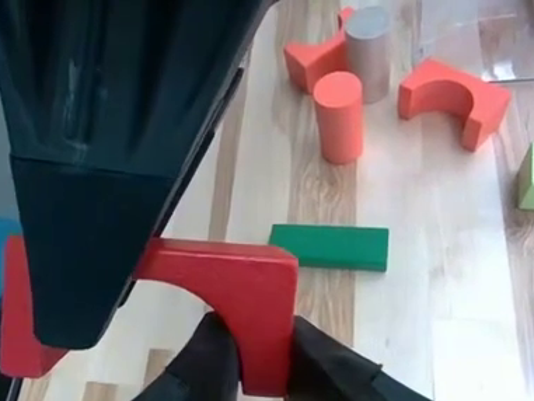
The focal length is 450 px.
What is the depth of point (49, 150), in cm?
7.4
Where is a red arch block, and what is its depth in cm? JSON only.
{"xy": [440, 90], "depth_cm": 30.2}
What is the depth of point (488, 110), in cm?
27.7
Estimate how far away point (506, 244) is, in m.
0.268
